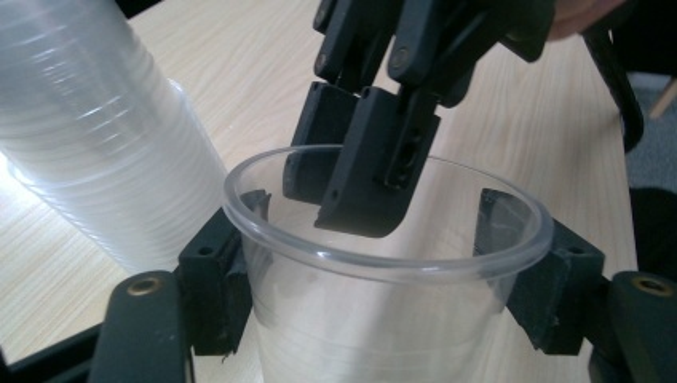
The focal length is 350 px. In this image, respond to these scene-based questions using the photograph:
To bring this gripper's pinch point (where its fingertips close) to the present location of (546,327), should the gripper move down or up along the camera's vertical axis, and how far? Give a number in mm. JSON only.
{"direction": "down", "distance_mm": 22}

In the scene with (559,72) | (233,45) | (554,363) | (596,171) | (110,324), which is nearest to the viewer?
(110,324)

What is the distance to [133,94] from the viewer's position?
0.407ft

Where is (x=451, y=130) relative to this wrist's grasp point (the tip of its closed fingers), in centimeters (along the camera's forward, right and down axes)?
(14.2, 7.3, -5.3)

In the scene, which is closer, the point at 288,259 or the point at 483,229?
the point at 288,259

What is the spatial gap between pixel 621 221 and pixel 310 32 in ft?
1.12

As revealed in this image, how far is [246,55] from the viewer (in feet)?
1.24

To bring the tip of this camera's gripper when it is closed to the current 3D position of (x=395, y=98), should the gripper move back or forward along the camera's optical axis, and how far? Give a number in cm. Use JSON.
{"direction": "back", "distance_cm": 2.7}

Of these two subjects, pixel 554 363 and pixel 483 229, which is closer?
pixel 483 229

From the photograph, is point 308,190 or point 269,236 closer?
point 269,236

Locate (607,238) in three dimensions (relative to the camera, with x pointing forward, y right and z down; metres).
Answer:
(0.184, 0.144, 0.025)

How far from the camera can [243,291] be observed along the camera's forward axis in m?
0.08

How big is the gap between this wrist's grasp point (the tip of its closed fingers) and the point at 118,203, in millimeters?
97

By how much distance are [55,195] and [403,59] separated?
134mm

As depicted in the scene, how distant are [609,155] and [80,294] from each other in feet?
1.10

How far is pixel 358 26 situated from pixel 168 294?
10.6 cm

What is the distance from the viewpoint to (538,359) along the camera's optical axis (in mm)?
150

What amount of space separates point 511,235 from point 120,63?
0.14 meters

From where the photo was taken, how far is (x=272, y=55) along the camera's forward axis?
0.37m

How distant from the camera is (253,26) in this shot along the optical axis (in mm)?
430

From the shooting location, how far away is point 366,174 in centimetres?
7.9

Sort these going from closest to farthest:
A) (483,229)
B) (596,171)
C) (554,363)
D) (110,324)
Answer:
(110,324), (483,229), (554,363), (596,171)

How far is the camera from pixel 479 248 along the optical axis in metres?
0.10

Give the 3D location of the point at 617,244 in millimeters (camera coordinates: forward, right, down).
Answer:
(181, 146, 28)

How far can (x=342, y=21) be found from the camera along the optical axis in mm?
122

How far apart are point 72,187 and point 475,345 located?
0.461ft

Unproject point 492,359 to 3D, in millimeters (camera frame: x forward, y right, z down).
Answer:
(152, 68, 74)
